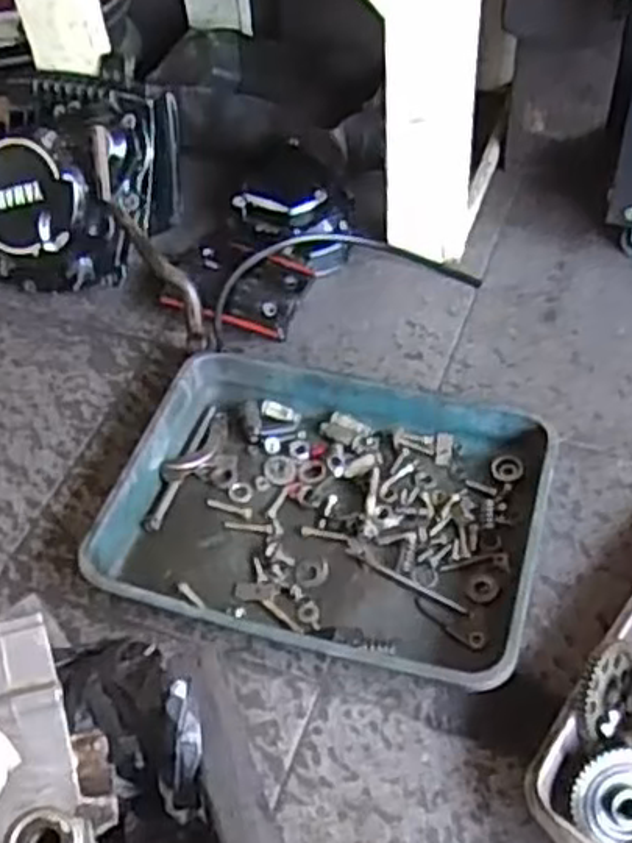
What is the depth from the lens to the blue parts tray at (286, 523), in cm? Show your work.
Opposite edges: (115, 481), (533, 583)
True span across the line of sight ≈ 37.2 cm
Apparent span = √((533 − 115)² + (583 − 481)²) = 430 px
Focal length ≈ 940 px
Depth = focal length × true span / apparent span = 940 × 37.2 / 430 = 81.3 cm
